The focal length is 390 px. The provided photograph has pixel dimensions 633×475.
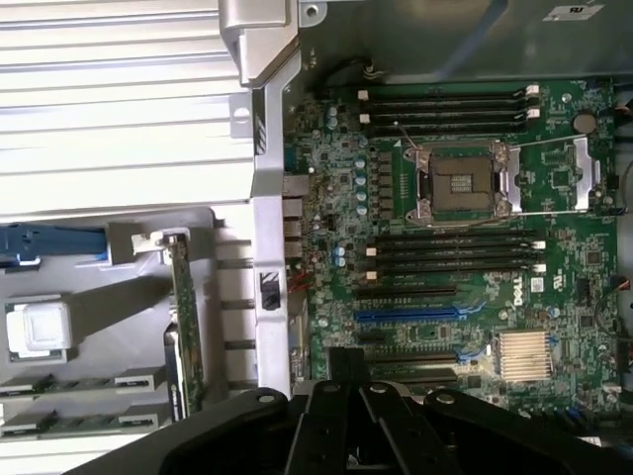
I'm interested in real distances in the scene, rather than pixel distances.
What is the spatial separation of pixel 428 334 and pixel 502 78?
24.0 cm

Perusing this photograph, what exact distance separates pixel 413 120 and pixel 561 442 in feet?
1.011

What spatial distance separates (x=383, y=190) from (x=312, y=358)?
0.166m

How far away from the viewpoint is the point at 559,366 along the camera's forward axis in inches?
13.95

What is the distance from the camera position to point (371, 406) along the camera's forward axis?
99 mm

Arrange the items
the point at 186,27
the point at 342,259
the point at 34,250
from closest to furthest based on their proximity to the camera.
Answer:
the point at 34,250 → the point at 342,259 → the point at 186,27

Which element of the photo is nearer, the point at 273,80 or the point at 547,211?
the point at 273,80

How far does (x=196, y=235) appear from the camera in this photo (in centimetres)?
35.5

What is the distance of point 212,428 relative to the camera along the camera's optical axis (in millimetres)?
87

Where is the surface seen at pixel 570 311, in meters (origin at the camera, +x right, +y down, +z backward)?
(0.233, 0.063, -0.353)

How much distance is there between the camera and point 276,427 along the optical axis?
0.316ft

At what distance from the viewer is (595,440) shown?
13.23 inches

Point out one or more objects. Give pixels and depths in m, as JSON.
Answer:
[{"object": "ram", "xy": [185, 319], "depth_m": 0.310}, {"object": "processor socket", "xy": [465, 183], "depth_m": 0.350}]

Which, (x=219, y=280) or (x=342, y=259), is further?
(x=219, y=280)

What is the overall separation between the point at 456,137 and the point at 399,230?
0.323 ft

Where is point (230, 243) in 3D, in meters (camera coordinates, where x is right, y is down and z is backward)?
(-0.082, 0.002, -0.377)

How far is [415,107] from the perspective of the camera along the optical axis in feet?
1.142

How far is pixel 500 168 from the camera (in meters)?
0.347
